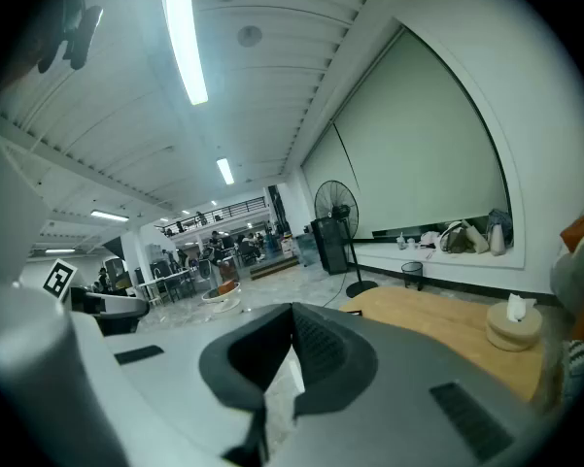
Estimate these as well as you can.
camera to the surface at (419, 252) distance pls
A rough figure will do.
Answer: around 49 in
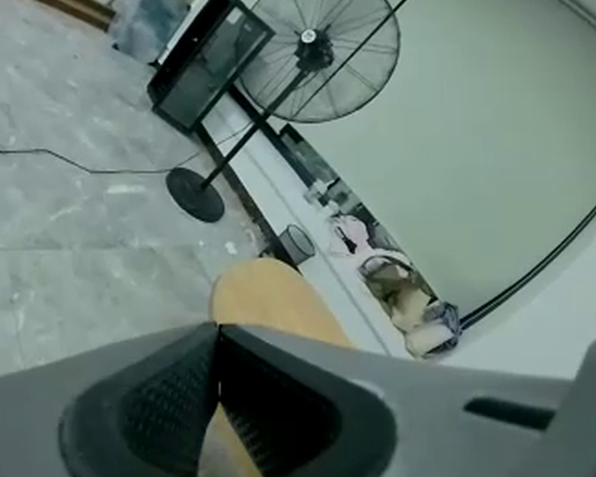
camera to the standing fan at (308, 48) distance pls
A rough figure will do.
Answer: around 43 in
